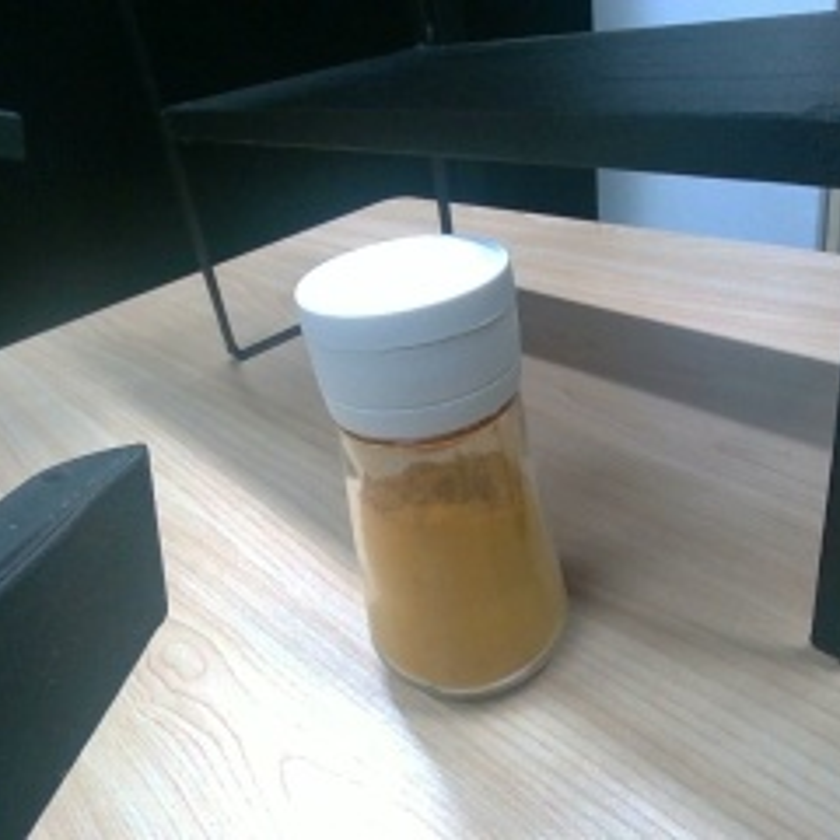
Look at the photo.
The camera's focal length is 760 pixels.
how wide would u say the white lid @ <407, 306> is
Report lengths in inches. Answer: 2.5 inches
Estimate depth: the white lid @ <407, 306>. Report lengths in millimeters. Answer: 217 millimeters
